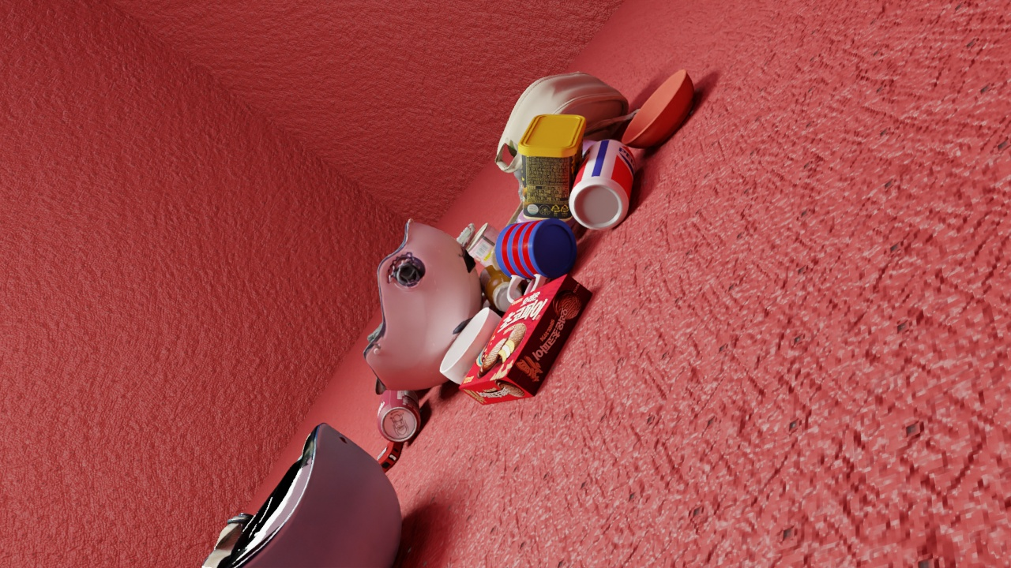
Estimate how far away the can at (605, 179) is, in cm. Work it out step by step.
Edge pixels: (610, 139), (594, 229)
Actual size ≈ 11.4 cm
Apparent size = √((610 − 594)² + (229 − 139)²) = 91 px
Focal length ≈ 720 px
Distance from the camera = focal length × actual size / apparent size = 720 × 11.4 / 91 = 90.2 cm
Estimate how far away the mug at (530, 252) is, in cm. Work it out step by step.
Edge pixels: (494, 248), (576, 248)
Actual size ≈ 10.5 cm
Apparent size = 576 − 494 = 82 px
Distance from the camera = focal length × actual size / apparent size = 720 × 10.5 / 82 = 92.2 cm
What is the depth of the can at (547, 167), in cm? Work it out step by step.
Edge pixels: (555, 114), (538, 218)
Actual size ≈ 14.0 cm
Apparent size = √((555 − 538)² + (218 − 114)²) = 105 px
Distance from the camera = focal length × actual size / apparent size = 720 × 14.0 / 105 = 96.0 cm
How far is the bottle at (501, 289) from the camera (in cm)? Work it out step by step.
Edge pixels: (479, 275), (523, 294)
Actual size ≈ 6.9 cm
Apparent size = √((523 − 479)² + (294 − 275)²) = 48 px
Distance from the camera = focal length × actual size / apparent size = 720 × 6.9 / 48 = 103.5 cm
